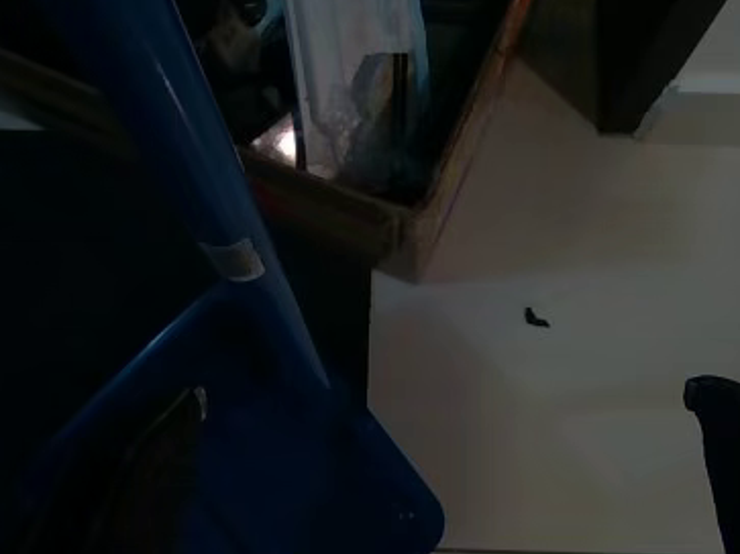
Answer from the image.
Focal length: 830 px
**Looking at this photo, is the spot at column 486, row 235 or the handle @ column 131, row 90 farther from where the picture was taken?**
The spot at column 486, row 235.

